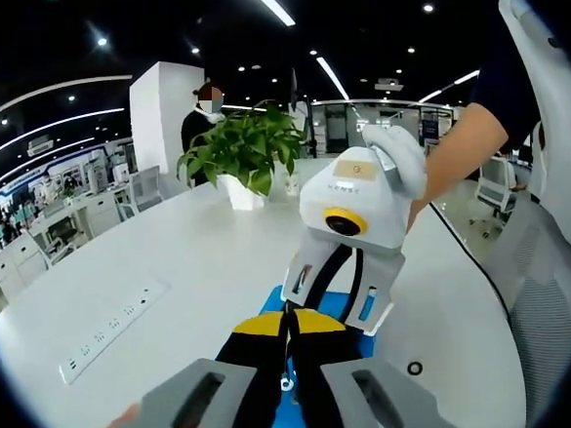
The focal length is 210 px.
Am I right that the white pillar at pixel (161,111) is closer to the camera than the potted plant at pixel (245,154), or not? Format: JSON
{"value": false}

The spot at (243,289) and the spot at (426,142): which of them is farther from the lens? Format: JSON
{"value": "spot at (426,142)"}

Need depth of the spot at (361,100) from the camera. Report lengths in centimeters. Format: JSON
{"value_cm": 492.3}

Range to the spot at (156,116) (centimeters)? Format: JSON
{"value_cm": 241.1}

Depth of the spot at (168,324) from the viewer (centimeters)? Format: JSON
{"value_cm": 24.1}

